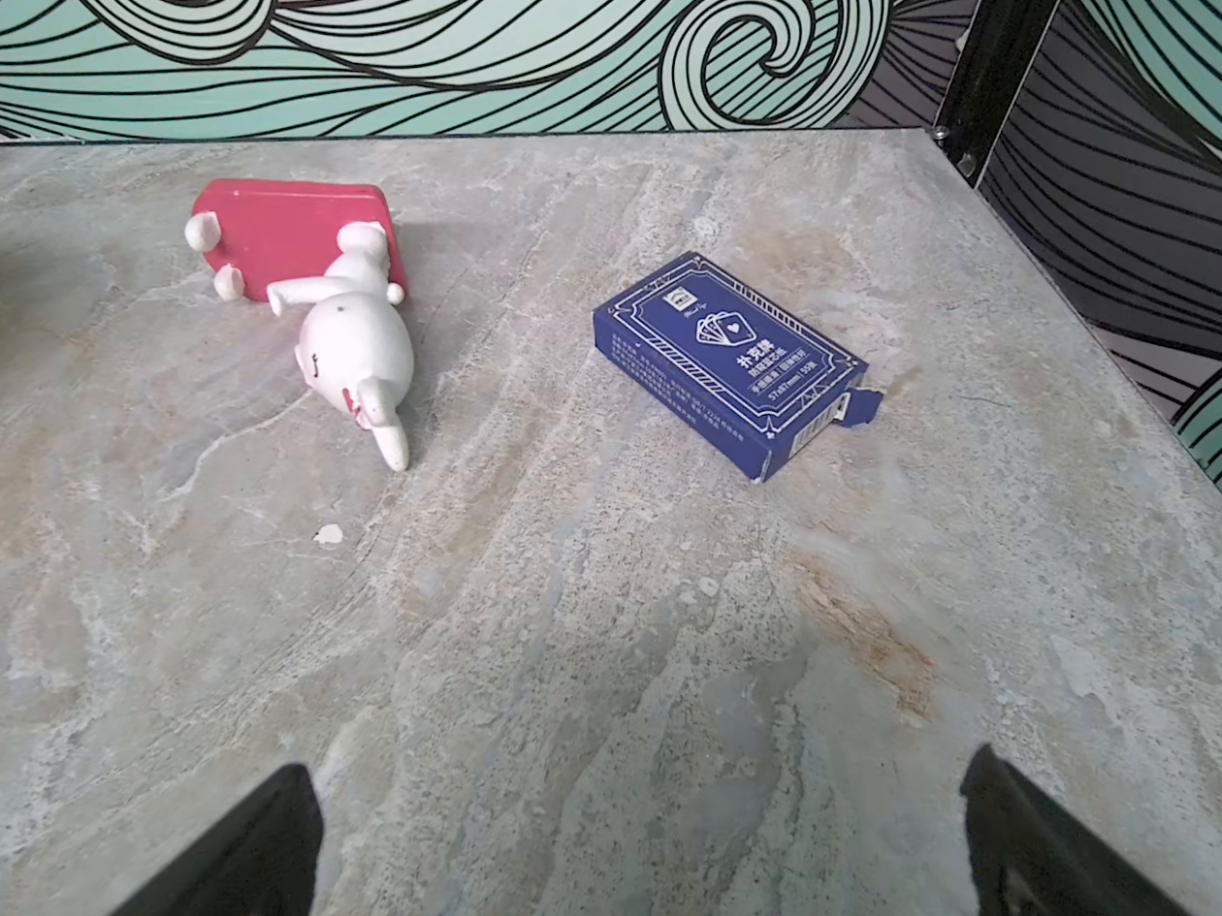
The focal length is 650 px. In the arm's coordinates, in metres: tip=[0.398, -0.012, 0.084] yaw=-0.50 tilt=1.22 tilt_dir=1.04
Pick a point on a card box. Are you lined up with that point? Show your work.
Card box: at (728, 360)
Spot straight below the gripper: (606, 912)
Gap right in the image ~ 0.042 m
Gap up in the image ~ 0.163 m
Image right, in the arm's axes = (cos(yaw), sin(yaw)) = (cos(-0.50), sin(-0.50)) = (0.878, -0.479)
Image up, in the arm's axes = (-sin(yaw), cos(yaw)) = (0.479, 0.878)
Move = gap right * image right + gap up * image up = 0.042 * (0.878, -0.479) + 0.163 * (0.479, 0.878) = (0.115, 0.123) m
New position = tip + move = (0.398, -0.012) + (0.115, 0.123) = (0.513, 0.111) m
Length of the move = sqrt(0.115**2 + 0.123**2) = 0.168 m
Lined up (within 0.02 m)? 0.168 >= 0.02, so no
